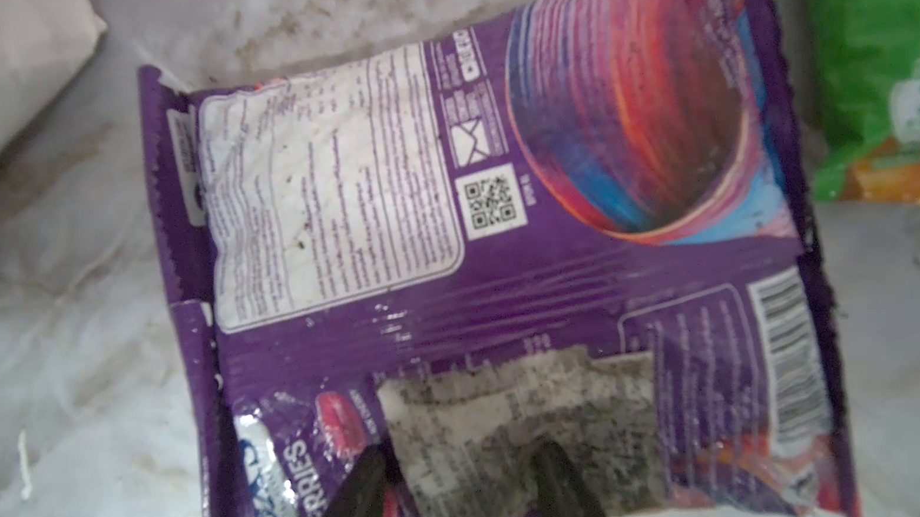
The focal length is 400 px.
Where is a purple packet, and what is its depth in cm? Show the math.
Position in the image: (489, 231)
Edges: (170, 310), (811, 213)
Size in pixels = sqrt((811 - 170)**2 + (310 - 213)**2) = 648 px
Real size ~ 14.4 cm
Depth = focal length * real size / size in pixels = 400 * 14.4 / 648 = 8.9 cm
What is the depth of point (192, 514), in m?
0.11
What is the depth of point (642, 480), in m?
0.09
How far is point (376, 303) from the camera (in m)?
0.09
